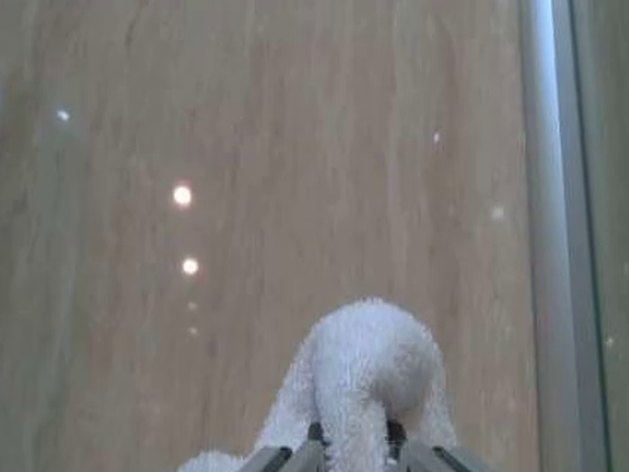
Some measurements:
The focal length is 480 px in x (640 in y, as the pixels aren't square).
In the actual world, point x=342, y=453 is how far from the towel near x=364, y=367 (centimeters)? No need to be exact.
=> 3 cm
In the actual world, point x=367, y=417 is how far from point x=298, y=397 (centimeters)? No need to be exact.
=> 3 cm
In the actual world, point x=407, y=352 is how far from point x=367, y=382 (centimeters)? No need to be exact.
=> 2 cm
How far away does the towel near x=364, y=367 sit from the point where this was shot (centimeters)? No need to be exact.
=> 20 cm
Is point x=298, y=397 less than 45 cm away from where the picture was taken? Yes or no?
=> yes
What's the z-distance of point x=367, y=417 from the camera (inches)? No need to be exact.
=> 8 in
